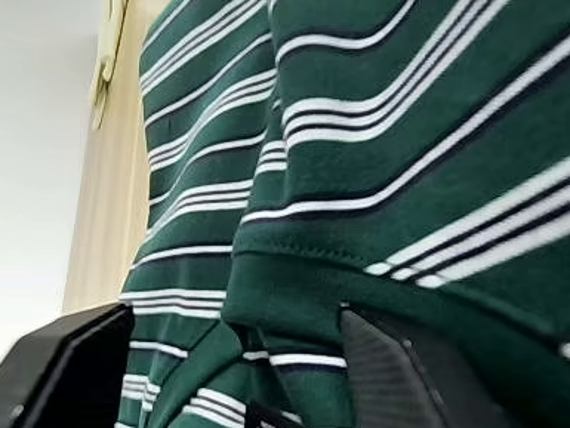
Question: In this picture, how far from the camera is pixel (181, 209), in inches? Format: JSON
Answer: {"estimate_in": 6.6}

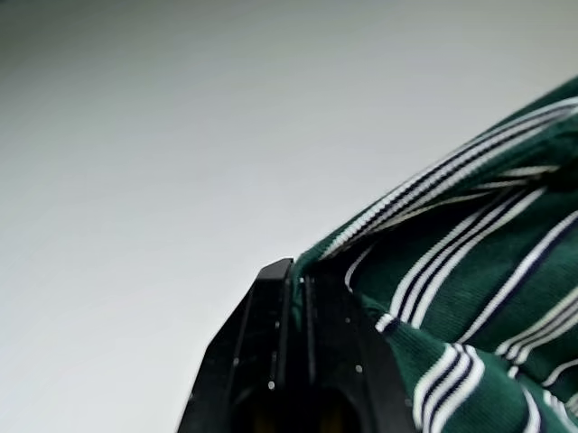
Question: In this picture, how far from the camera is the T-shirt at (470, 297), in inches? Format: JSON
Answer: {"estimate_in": 3.5}

